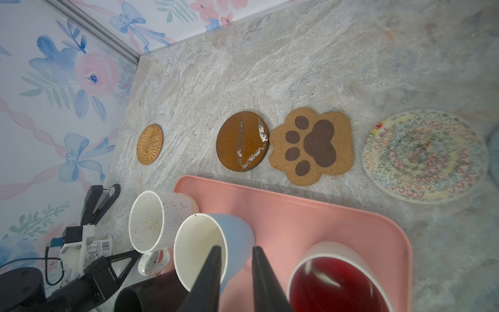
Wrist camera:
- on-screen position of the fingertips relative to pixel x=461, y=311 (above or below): above
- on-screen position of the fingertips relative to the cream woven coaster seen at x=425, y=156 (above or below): below
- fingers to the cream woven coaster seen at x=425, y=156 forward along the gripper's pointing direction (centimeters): 12.3
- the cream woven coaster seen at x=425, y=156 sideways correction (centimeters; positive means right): 21.9
